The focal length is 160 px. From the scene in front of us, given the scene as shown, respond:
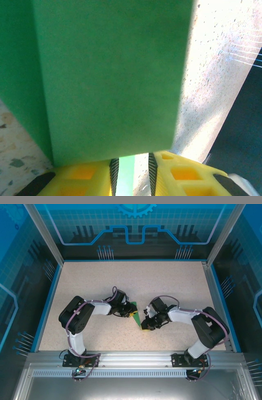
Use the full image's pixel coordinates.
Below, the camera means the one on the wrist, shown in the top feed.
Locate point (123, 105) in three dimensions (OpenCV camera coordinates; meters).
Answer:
(-0.002, 0.003, 0.056)

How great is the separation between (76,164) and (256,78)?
65.7cm

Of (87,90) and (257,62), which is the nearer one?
(87,90)

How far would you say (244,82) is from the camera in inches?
21.95

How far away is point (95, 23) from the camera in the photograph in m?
0.046

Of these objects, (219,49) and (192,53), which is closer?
(192,53)

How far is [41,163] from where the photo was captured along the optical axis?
0.062 meters

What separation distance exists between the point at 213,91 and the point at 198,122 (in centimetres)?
5.1

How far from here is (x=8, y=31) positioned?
0.042 metres

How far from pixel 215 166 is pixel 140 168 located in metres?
0.630

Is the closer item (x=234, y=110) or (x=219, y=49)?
(x=219, y=49)

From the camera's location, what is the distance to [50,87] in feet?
0.165

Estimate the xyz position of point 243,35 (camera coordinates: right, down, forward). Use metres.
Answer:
(0.160, -0.089, 0.225)

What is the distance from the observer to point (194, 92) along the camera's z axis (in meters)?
0.165

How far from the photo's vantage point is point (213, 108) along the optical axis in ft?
0.921

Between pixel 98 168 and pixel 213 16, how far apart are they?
0.446ft

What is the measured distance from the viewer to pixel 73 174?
0.198ft
